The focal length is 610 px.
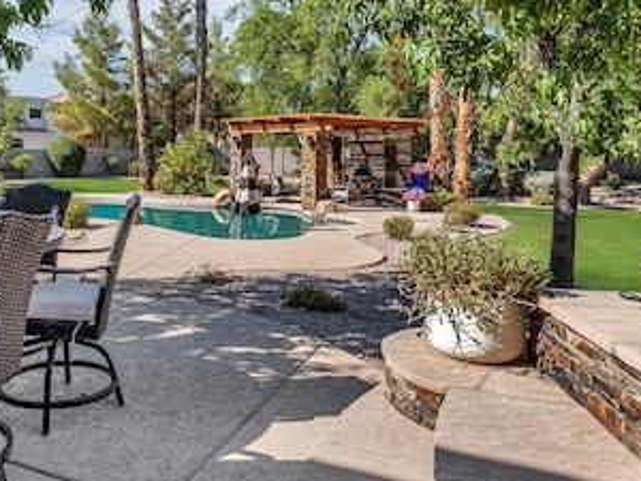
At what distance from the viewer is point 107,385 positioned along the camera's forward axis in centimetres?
340

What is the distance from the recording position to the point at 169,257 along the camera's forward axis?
25.0 feet

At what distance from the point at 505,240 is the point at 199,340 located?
2.11m

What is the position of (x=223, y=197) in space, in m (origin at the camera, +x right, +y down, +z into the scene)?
(-2.46, -1.06, 15.00)

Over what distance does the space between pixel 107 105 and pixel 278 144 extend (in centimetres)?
1354

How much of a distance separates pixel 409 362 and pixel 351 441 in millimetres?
591

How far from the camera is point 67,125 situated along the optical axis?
30739 millimetres

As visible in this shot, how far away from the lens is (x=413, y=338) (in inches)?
145

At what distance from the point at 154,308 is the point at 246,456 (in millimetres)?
2716

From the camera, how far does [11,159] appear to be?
24963 millimetres

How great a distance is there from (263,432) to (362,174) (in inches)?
627

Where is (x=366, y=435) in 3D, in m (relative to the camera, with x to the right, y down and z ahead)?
(0.16, 0.83, 2.90)

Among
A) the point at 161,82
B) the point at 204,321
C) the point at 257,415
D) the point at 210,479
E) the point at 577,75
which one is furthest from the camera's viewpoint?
the point at 161,82

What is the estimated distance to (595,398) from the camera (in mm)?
2757

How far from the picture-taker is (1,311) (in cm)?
218

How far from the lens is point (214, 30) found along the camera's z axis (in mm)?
29327

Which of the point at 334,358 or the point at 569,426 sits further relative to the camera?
the point at 334,358

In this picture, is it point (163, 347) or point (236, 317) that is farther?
point (236, 317)

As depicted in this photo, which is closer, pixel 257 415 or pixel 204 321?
pixel 257 415

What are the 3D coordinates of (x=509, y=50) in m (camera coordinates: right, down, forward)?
(1.12, -1.19, 4.02)

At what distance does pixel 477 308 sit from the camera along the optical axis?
3161mm

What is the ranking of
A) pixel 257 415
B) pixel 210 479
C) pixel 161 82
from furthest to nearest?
1. pixel 161 82
2. pixel 257 415
3. pixel 210 479

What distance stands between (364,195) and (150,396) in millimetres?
15011
